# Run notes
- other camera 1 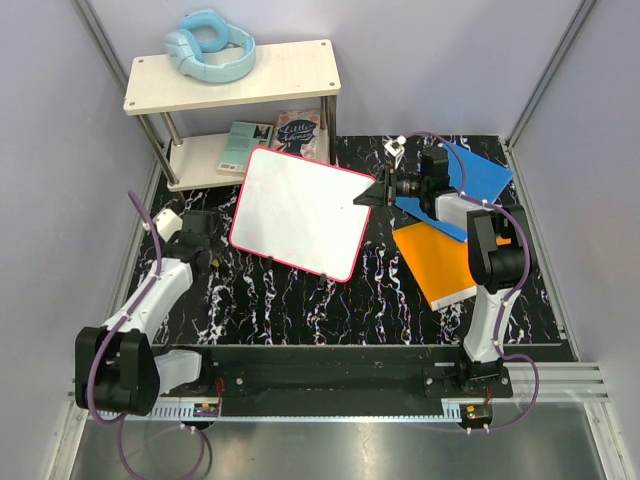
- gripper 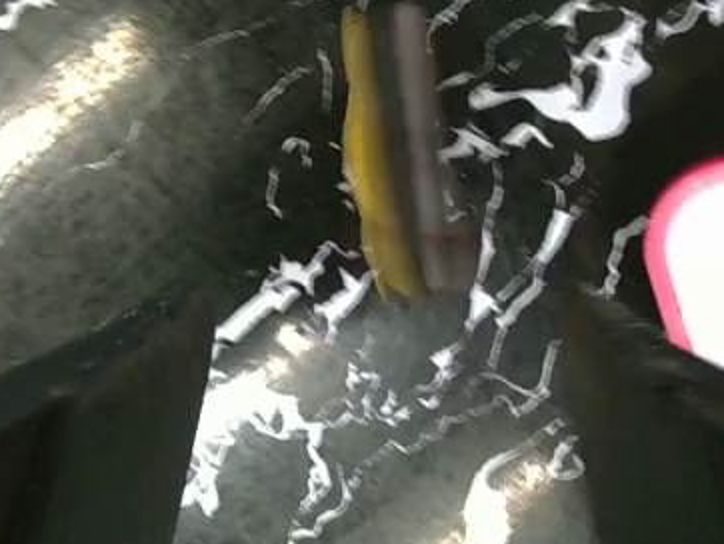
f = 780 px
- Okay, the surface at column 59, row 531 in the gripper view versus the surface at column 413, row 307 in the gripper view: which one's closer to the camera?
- It looks like the surface at column 59, row 531 in the gripper view is nearer.
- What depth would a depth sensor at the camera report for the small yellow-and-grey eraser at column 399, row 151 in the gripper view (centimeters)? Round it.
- 22 centimetres, roughly.
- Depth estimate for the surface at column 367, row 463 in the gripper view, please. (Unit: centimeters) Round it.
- Approximately 24 centimetres.
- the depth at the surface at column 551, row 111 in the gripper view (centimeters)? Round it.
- It's about 23 centimetres away.
